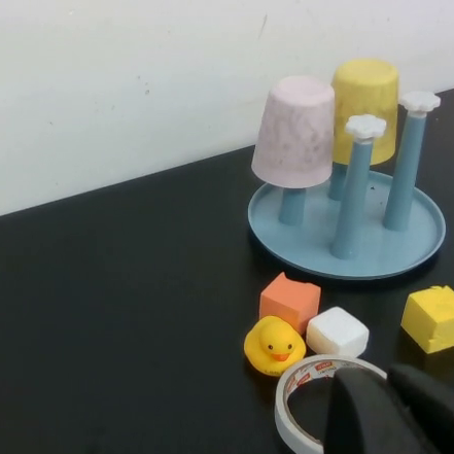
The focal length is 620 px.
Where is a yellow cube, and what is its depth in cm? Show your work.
Pixel: (433, 319)
Opposite edges: (434, 286), (434, 351)
Apparent size = 351 - 286 = 65 px
True size ~ 5.3 cm
Depth = focal length * true size / apparent size = 620 * 5.3 / 65 = 50.6 cm
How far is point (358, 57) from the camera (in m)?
0.837
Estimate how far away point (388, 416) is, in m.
0.092
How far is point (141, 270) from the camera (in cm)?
61.2
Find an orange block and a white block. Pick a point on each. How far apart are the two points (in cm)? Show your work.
Orange block: at (287, 299), depth ~ 52.4 cm
White block: at (336, 334), depth ~ 50.1 cm
Gap in the image plane ~ 4.2 cm
Depth gap = 52.4 - 50.1 = 2.3 cm
Distance = sqrt(gap in the image plane**2 + depth gap**2) = sqrt(4.2**2 + 2.3**2) = 4.8 cm
